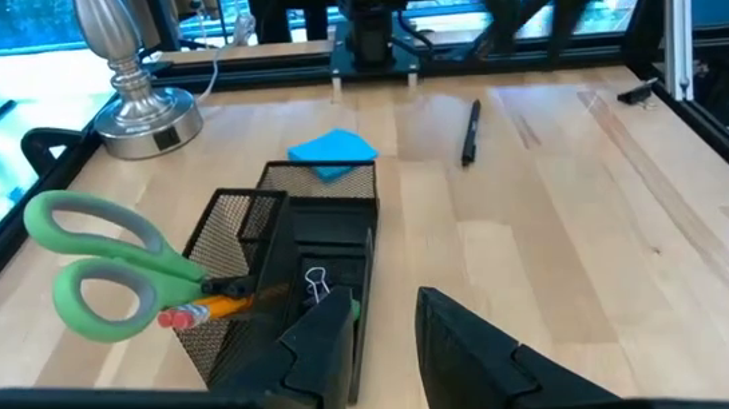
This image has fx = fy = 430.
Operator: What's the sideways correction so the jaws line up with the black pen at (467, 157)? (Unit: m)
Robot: The lateral offset of the black pen at (467, 157) from the gripper fingertips is 0.122m to the right.
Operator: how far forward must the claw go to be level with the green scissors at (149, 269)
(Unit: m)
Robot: Looking down the gripper's axis, the fingertips are behind the green scissors at (149, 269) by 0.104m.
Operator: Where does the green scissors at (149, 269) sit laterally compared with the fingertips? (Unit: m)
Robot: Taken left-right from the claw, the green scissors at (149, 269) is located 0.109m to the left.
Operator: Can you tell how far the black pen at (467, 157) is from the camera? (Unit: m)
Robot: From where the picture was taken, the black pen at (467, 157) is about 0.462m away.
